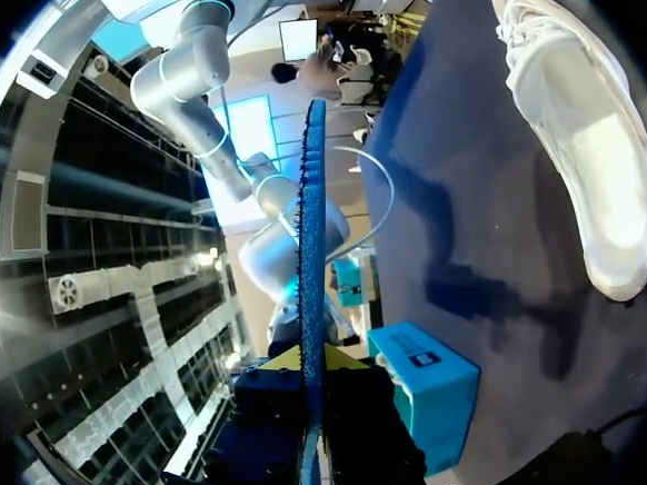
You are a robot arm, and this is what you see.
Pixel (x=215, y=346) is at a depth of 5429 millimetres.
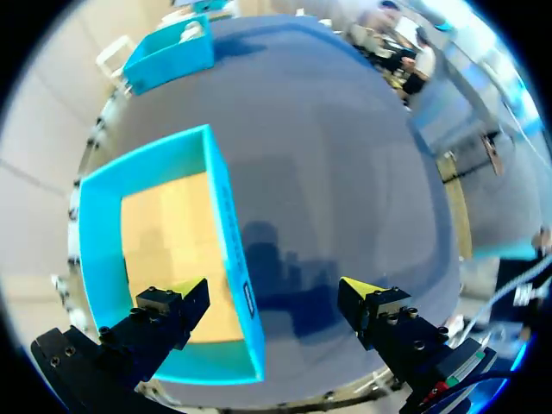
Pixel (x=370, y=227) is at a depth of 361 millimetres.
